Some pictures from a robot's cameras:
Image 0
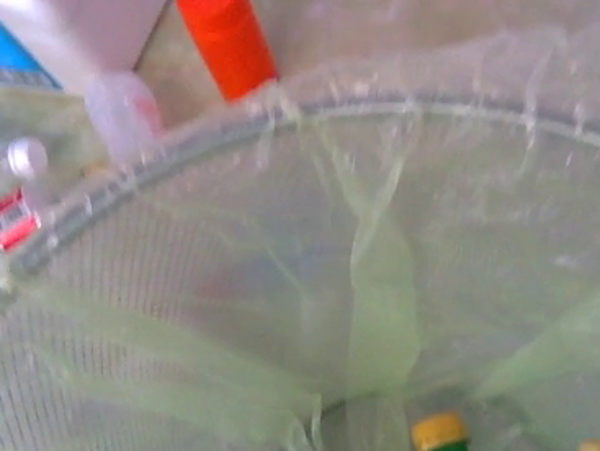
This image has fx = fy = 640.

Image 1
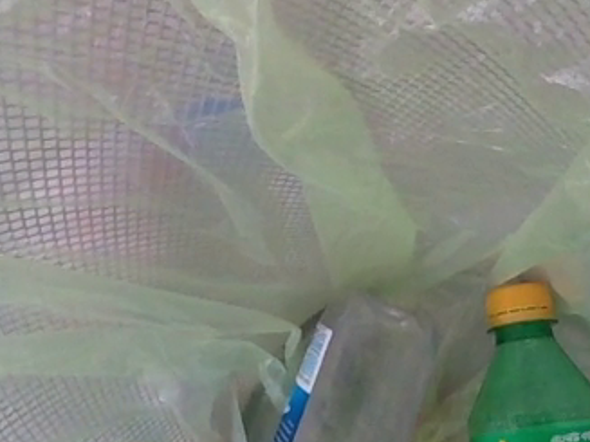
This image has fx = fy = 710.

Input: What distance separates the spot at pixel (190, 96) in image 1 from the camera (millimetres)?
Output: About 162 millimeters.
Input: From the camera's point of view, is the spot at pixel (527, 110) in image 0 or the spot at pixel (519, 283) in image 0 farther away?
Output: The spot at pixel (519, 283) in image 0.
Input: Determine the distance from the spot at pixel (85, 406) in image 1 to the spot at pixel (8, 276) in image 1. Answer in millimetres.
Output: About 77 millimeters.
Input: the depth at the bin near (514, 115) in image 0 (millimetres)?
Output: About 163 millimeters.
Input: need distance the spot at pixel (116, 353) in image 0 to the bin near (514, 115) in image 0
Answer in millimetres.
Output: About 151 millimeters.
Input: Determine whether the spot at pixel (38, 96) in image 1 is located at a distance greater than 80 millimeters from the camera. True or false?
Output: True.
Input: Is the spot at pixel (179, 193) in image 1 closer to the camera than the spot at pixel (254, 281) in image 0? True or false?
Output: True.
